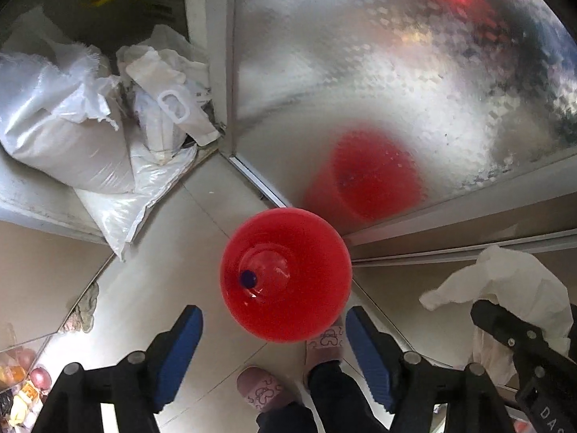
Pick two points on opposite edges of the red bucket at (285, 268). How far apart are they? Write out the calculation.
Actual size ~ 22.1 cm
Opposite edges: (285, 208), (285, 342)
Apparent size = 342 - 208 = 134 px
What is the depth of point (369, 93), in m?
0.17
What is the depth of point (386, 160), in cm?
22.0
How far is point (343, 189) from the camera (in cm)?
33.0
